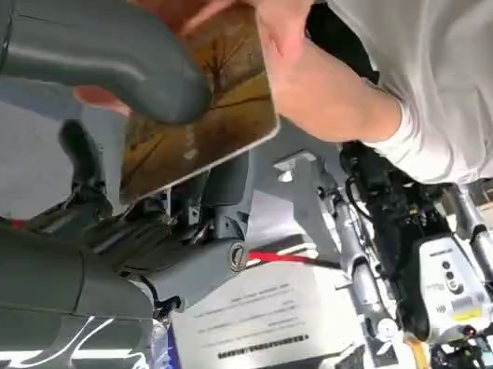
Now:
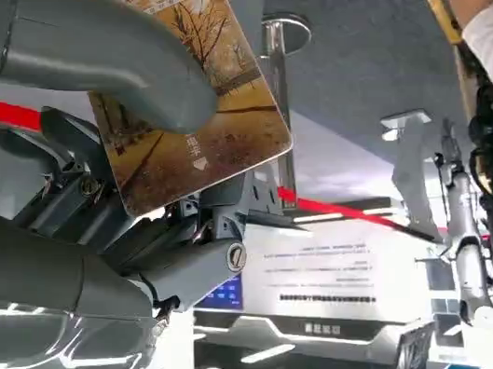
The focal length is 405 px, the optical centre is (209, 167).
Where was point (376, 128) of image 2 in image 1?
[273, 171]
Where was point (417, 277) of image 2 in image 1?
[343, 305]
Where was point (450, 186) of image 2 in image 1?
[335, 215]
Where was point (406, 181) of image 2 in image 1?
[306, 217]
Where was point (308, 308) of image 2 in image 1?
[247, 361]
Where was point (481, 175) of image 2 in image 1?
[357, 201]
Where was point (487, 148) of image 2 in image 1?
[357, 176]
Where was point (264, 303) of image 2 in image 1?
[203, 366]
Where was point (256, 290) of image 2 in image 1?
[194, 354]
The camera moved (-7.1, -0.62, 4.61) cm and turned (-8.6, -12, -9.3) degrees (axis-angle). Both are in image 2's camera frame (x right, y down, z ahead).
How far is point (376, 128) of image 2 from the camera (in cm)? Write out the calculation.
Same point in image 1: (273, 171)
Lens distortion: small
Corrected for the turn = (273, 171) rotated by (8.6, 12, 9.3) degrees = (368, 127)
Shift in x = 368 − 376 = -8 px, too small to triangulate
Depth ≈ 343.9 cm
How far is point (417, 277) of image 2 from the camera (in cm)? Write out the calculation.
Same point in image 1: (343, 305)
Lens distortion: small
Corrected for the turn = (343, 305) rotated by (8.6, 12, 9.3) degrees = (415, 277)
Shift in x = 415 − 417 = -2 px, too small to triangulate
Depth ≈ 613.2 cm
